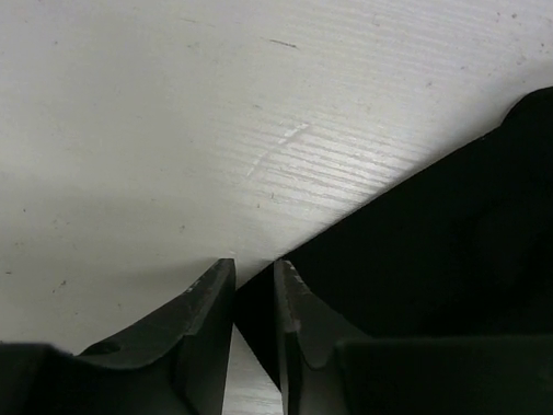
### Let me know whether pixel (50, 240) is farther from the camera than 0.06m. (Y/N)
Y

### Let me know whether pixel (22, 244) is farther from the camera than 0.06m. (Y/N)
Y

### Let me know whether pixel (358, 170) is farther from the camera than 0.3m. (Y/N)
N

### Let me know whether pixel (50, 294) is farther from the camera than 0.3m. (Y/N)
N

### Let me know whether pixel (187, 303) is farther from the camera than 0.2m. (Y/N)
N

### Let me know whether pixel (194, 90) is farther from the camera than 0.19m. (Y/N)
N

